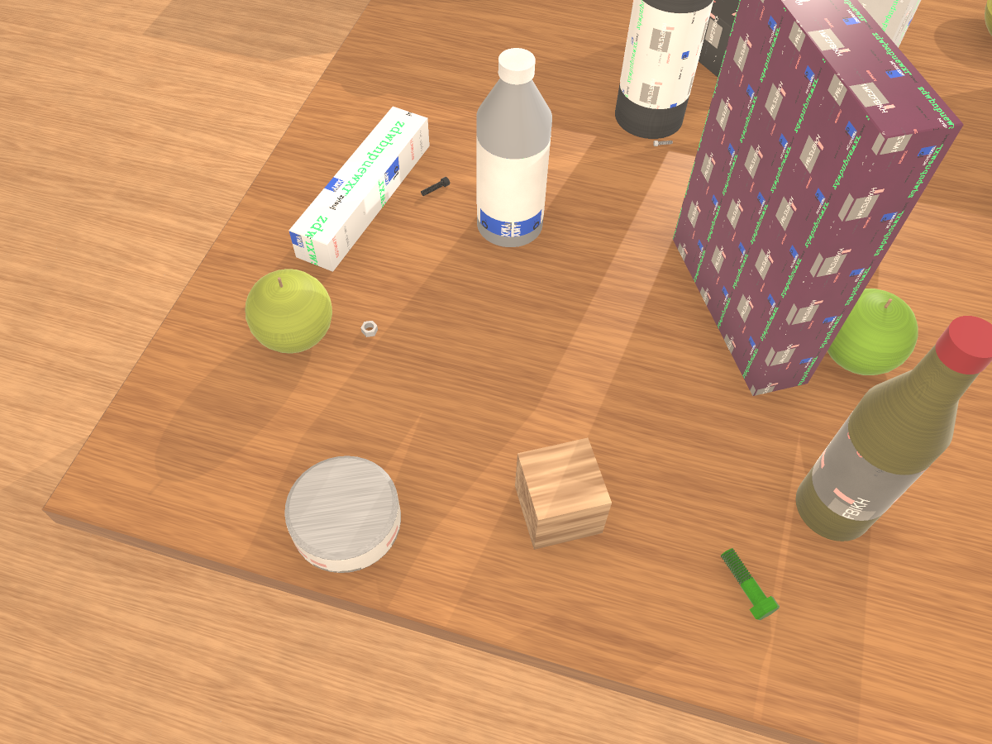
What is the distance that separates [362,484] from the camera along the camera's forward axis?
25.04 inches

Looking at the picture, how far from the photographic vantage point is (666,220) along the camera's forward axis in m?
0.843

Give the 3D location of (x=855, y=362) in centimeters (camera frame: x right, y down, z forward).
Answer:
(30.4, -0.8, 70.7)

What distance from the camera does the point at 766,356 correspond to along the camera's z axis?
2.253 feet

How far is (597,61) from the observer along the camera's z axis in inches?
38.70

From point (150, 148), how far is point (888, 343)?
1810 millimetres

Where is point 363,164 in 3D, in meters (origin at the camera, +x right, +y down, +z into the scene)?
(-0.131, -0.204, 0.824)

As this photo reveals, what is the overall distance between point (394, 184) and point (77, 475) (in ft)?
1.321

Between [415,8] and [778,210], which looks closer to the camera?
[778,210]

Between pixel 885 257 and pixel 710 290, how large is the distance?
0.646 ft

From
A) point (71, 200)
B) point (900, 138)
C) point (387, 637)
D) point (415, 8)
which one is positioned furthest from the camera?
point (71, 200)

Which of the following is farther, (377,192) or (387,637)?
(387,637)

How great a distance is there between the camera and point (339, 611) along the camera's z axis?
4.541 feet

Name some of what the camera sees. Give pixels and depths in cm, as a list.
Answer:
- can (343, 513): 62.2 cm
- bolt (436, 186): 85.5 cm

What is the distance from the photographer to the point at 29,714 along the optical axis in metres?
1.287

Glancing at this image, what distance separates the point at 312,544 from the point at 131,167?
1.644 metres

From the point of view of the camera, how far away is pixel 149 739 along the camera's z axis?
1271mm

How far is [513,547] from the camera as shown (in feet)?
2.122
